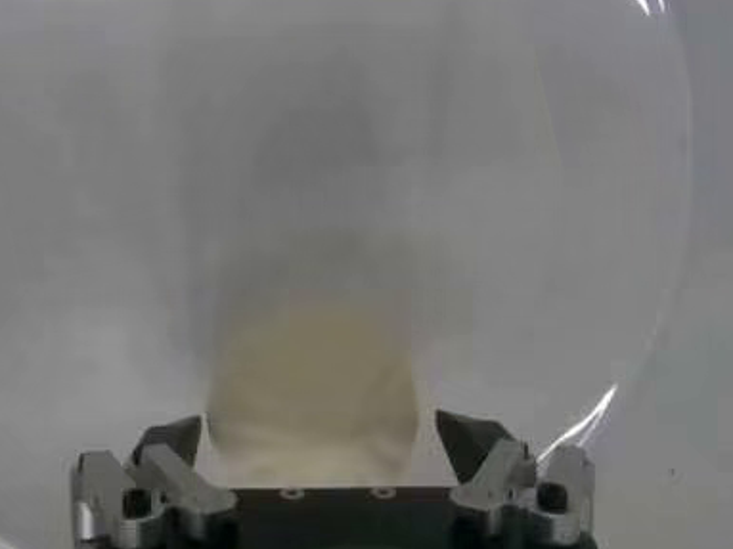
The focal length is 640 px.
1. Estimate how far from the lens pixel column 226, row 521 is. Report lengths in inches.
5.8in
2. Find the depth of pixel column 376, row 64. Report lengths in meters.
0.239m
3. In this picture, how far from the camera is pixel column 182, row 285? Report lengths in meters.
0.225m
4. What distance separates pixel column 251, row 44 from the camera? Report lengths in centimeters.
22.3cm
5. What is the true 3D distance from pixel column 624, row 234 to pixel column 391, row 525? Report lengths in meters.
0.178m
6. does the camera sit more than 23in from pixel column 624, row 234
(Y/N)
N
